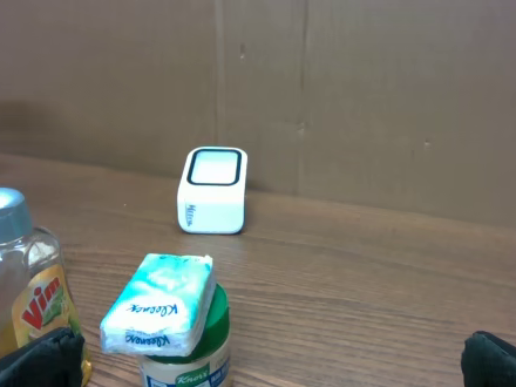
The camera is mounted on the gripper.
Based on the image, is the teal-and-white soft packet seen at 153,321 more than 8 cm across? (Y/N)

N

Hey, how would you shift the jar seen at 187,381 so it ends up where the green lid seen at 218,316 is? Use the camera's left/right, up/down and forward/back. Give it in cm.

right 2.1 cm, up 4.4 cm, forward 0.1 cm

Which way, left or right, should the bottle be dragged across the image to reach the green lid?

right

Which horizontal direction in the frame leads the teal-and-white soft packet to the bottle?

left

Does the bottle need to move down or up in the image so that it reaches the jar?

down

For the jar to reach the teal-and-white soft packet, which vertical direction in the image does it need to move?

up

